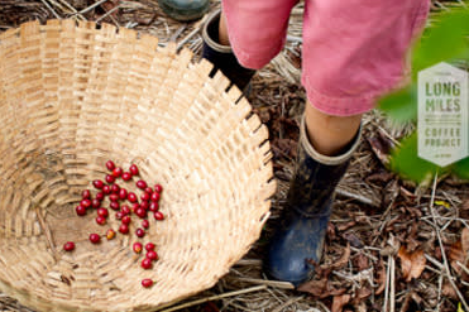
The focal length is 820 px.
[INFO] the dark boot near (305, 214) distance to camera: 104.7 centimeters
